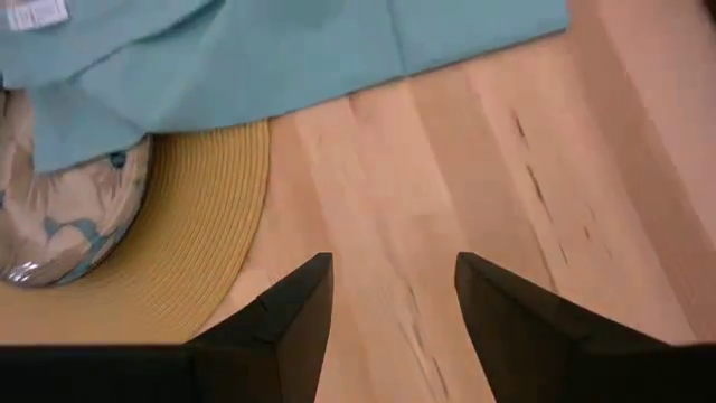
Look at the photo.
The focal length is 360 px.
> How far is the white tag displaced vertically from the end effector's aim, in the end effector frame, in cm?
up by 9.4 centimetres
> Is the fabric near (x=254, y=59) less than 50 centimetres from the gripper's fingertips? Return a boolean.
true
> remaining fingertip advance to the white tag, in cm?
23.5 centimetres
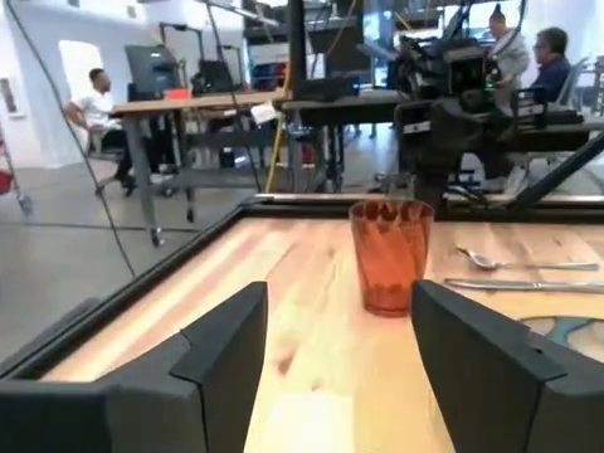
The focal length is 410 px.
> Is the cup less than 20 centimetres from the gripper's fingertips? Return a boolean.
false
